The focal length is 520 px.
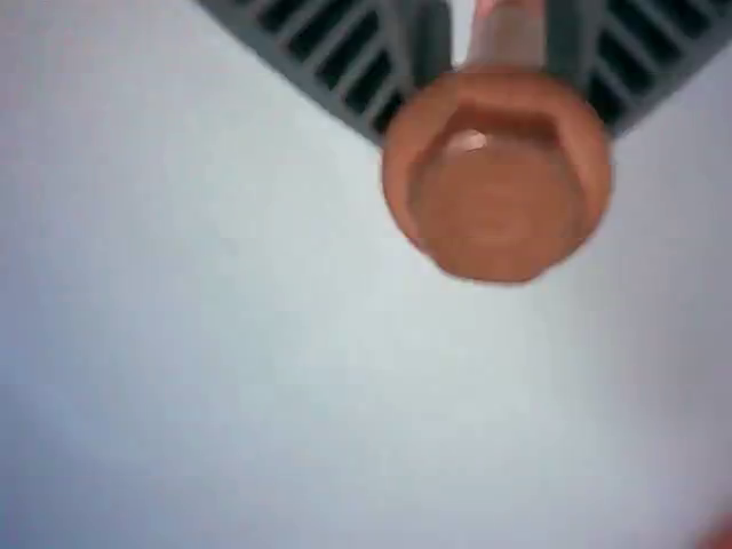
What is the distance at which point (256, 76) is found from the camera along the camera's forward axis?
0.165 meters

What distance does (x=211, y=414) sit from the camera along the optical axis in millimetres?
204

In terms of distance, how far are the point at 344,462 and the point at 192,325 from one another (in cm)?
7.8

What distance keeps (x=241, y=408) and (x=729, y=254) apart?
0.572 feet

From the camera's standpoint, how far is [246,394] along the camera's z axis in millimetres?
199

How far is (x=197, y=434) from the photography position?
207 mm

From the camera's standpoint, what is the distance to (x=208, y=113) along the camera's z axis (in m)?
0.171

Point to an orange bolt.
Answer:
(498,182)

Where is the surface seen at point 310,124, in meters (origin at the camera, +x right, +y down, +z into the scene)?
(-0.018, -0.048, 0.166)

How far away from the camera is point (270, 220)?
0.178 metres

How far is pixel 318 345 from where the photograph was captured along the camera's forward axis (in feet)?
0.617

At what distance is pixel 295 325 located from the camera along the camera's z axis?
187 mm

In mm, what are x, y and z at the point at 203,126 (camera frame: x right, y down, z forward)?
(-54, -49, 173)

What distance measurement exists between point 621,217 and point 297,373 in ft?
0.400

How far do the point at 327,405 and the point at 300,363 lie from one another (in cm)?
1.9
